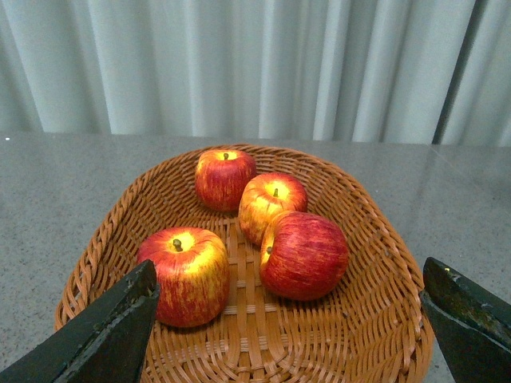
Is the apple basket at <366, 333> beyond where the jaws end up after a 47mm advance along their pointing direction? Format: JSON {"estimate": true}
From the hand camera, give the apple basket at <366, 333>'s vertical offset from the gripper centerline. In millimetres, please. Format: JSON Use signs: + is up. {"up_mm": -124}
Compared with the jaws, is the apple basket at <366, 333> on the left or the right? Format: JSON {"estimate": "right"}
